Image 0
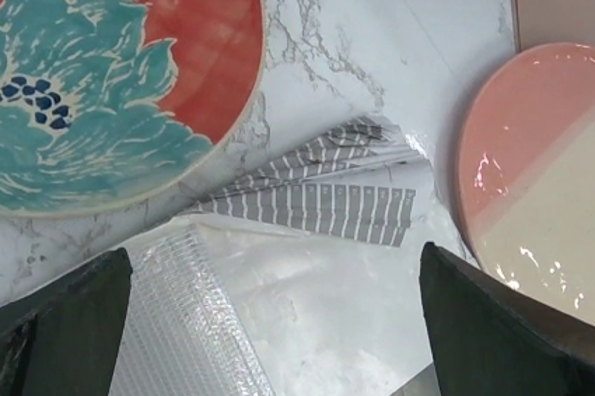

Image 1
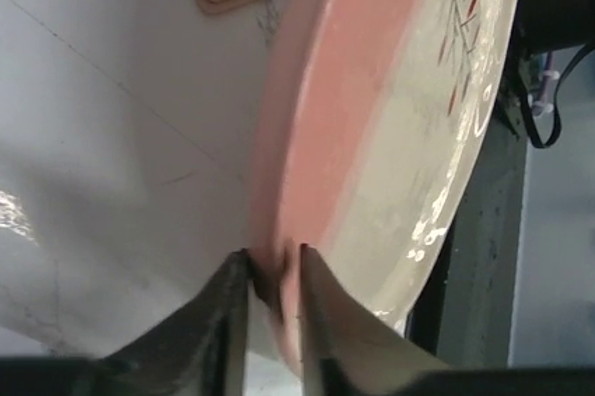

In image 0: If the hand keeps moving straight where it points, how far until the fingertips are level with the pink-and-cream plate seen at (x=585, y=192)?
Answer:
0.147 meters
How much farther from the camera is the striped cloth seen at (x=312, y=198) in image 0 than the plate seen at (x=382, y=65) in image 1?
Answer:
0.116 meters
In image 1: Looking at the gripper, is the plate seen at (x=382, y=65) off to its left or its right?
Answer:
right
